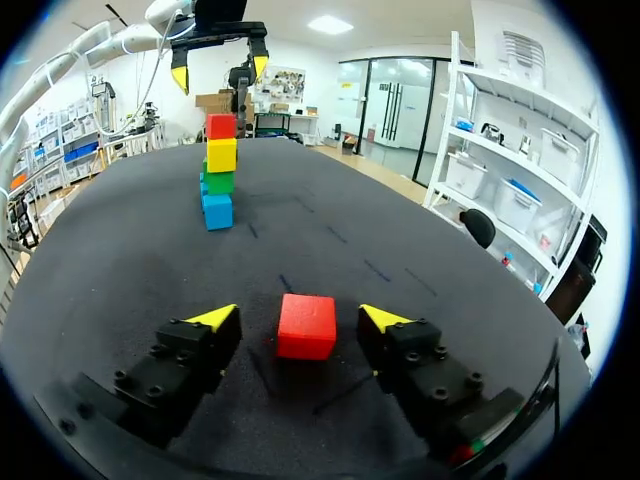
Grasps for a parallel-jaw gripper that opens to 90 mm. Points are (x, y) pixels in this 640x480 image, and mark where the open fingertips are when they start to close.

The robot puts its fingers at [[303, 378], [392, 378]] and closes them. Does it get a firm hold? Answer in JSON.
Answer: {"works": false, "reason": "misses"}

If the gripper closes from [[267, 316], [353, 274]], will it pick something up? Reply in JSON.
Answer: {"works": false, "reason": "slips"}

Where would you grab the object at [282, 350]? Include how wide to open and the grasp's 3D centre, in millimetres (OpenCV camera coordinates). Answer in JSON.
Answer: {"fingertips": [[261, 331], [345, 337]], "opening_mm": 52, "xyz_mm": [-1, 62, 119]}

